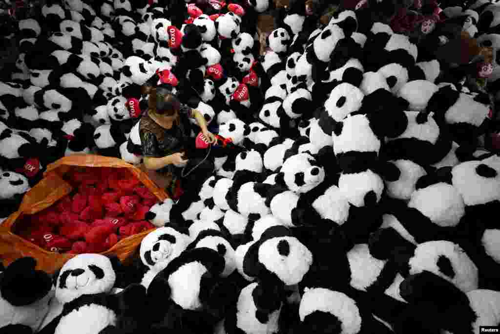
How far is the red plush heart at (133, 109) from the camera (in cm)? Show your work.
Opposite edges: (132, 97), (135, 117)
True size ~ 16.9 cm
Apparent size = sqrt((135 - 132)**2 + (117 - 97)**2) = 20 px
Focal length ~ 260 px
Depth = focal length * true size / apparent size = 260 * 16.9 / 20 = 219.7 cm
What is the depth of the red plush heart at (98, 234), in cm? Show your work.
Opposite edges: (84, 235), (116, 230)
True size ~ 20.8 cm
Apparent size = sqrt((116 - 84)**2 + (235 - 230)**2) = 32 px
Depth = focal length * true size / apparent size = 260 * 20.8 / 32 = 169.0 cm
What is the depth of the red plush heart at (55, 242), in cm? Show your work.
Opposite edges: (44, 239), (70, 244)
True size ~ 17.2 cm
Apparent size = sqrt((70 - 44)**2 + (244 - 239)**2) = 26 px
Depth = focal length * true size / apparent size = 260 * 17.2 / 26 = 172.0 cm
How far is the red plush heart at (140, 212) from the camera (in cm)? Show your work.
Opposite edges: (129, 218), (151, 205)
True size ~ 18.9 cm
Apparent size = sqrt((151 - 129)**2 + (218 - 205)**2) = 26 px
Depth = focal length * true size / apparent size = 260 * 18.9 / 26 = 189.0 cm
